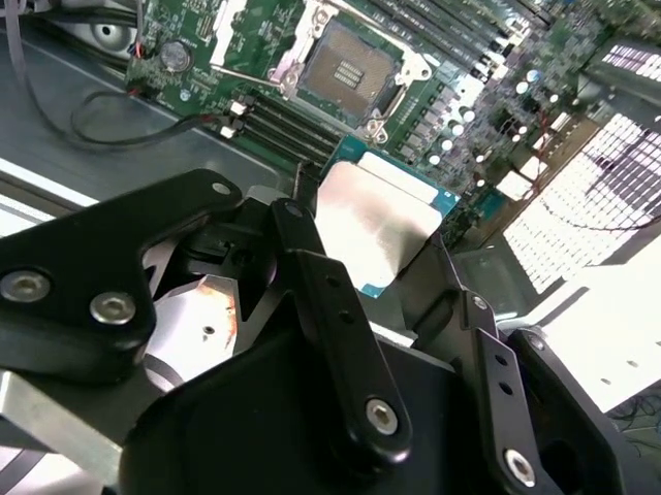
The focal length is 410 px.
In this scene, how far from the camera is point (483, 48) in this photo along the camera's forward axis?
280mm

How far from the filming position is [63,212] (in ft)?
0.632

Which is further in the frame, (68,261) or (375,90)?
(375,90)

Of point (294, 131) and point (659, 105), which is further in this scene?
point (294, 131)

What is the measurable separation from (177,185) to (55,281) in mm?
41

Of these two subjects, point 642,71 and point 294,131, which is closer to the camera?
point 642,71

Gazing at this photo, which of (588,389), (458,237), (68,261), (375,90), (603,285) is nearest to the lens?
(68,261)

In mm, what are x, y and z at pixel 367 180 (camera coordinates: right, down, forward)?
(13, -22, 139)

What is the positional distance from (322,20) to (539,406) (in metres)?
0.261

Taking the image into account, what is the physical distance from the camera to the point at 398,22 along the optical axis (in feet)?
0.897

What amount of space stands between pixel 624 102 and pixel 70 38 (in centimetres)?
38.7

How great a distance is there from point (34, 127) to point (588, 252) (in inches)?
12.32

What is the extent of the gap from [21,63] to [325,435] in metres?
0.255

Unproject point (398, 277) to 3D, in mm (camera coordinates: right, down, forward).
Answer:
(26, 12, 157)

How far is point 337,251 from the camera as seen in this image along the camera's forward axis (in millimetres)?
149

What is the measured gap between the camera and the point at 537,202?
29.9 cm

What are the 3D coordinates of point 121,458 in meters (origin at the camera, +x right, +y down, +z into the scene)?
(-0.029, 0.029, 0.055)

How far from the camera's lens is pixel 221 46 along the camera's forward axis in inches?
9.53

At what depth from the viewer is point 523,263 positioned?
0.285 meters

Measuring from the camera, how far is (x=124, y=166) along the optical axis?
9.17 inches

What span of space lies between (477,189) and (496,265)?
0.247 feet

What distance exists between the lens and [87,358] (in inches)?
2.38

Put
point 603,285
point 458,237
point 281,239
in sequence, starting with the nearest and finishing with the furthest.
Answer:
1. point 281,239
2. point 603,285
3. point 458,237
